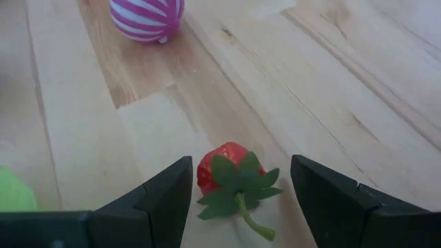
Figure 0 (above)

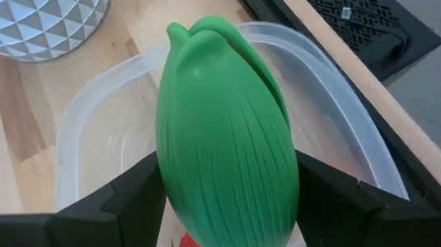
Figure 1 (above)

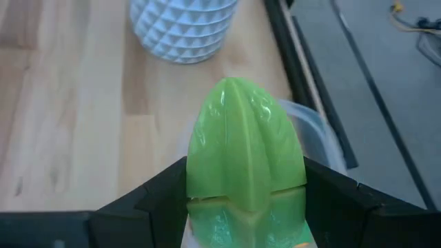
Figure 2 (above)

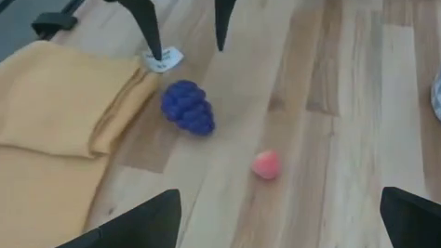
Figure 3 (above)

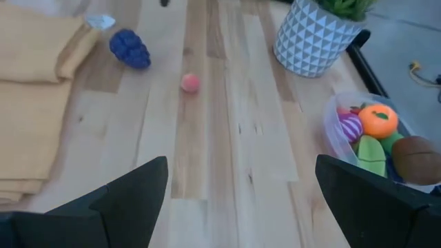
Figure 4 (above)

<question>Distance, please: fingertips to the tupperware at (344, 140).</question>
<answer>252 mm</answer>
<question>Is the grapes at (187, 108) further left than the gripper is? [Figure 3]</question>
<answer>yes</answer>
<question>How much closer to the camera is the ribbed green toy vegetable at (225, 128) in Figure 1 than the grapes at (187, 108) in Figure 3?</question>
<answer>235 mm</answer>
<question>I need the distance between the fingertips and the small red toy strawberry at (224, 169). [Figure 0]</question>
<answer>11 mm</answer>
